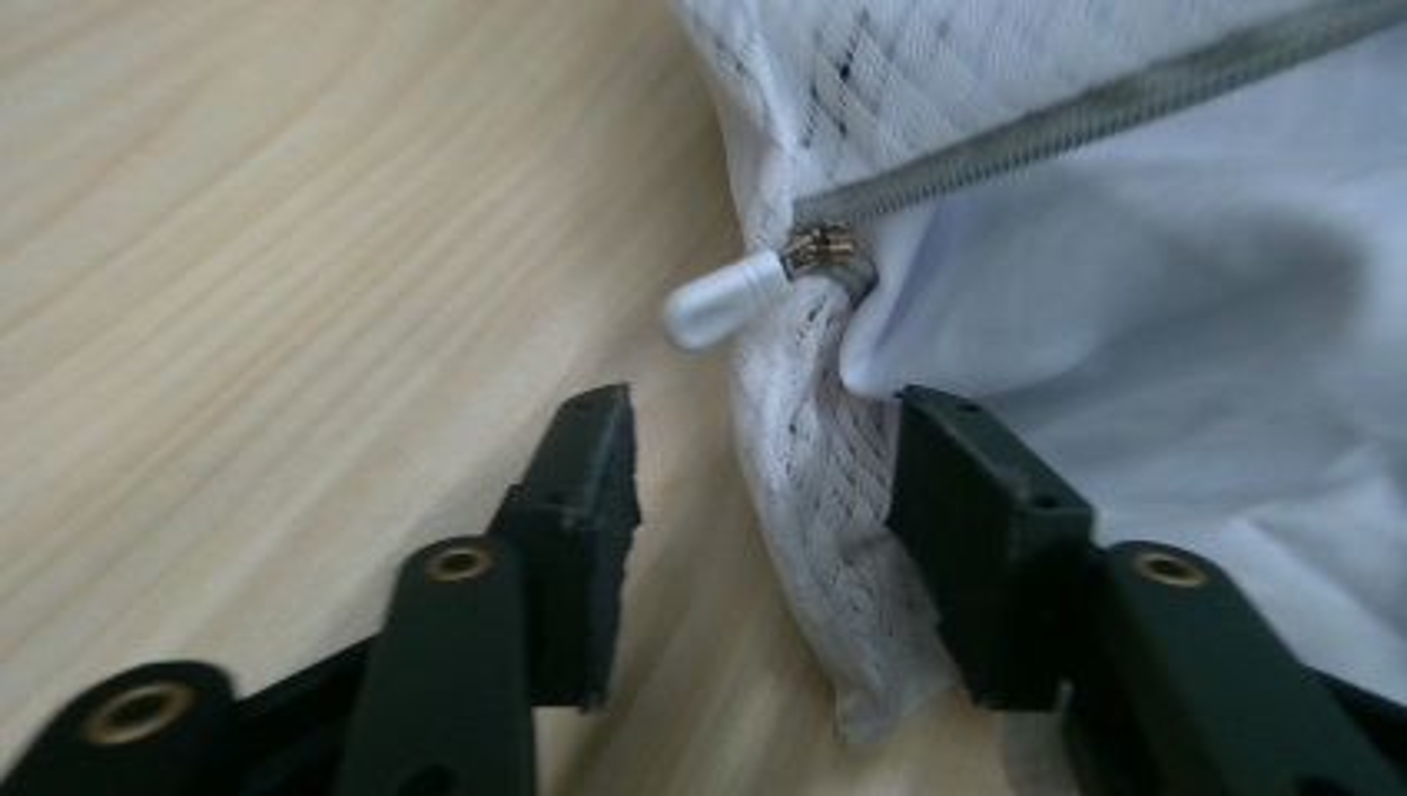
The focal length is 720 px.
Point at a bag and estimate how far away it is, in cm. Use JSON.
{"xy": [1119, 303], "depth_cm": 9.9}
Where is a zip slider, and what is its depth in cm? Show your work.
Position in the image: (711, 306)
Edges: (666, 331), (855, 236)
Apparent span = sqrt((855 - 666)**2 + (331 - 236)**2) = 212 px
Real span ~ 2.8 cm
Depth = focal length * real span / apparent span = 720 * 2.8 / 212 = 9.5 cm
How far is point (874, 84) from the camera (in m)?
0.105
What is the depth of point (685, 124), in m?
0.177
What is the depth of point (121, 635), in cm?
10.4
